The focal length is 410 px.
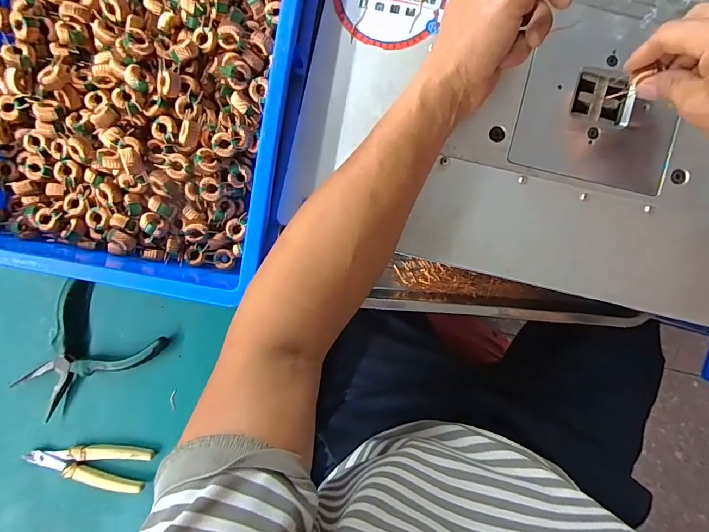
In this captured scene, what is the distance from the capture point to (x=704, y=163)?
364 millimetres

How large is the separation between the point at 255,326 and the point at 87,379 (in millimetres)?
235

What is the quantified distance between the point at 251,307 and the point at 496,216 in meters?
0.219

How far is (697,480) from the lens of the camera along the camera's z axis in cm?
109.8

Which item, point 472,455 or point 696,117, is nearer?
point 696,117

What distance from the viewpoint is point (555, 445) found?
493 millimetres

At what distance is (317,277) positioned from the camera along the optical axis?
0.986 ft

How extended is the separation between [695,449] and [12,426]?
145.3cm

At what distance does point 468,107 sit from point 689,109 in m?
0.151

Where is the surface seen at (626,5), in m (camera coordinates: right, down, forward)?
(0.227, -0.218, 0.347)

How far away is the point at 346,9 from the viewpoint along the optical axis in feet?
1.154

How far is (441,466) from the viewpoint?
362 millimetres

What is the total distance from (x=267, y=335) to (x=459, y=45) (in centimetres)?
24.7

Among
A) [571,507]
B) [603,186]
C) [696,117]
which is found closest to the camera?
[696,117]

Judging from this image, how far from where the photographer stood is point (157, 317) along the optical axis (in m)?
0.413

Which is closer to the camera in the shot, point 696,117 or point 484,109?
point 696,117

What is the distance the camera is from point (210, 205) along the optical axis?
0.372 m

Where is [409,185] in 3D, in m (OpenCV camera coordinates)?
(0.042, -0.062, 0.322)

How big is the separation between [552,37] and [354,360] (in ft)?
1.280

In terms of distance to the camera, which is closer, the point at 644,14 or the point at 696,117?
the point at 696,117

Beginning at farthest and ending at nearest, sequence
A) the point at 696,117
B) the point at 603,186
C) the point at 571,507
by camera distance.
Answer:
the point at 603,186 → the point at 571,507 → the point at 696,117

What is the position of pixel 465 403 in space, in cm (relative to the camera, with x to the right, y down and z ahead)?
(14.0, 17.3, 52.0)

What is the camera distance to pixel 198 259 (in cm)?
39.3
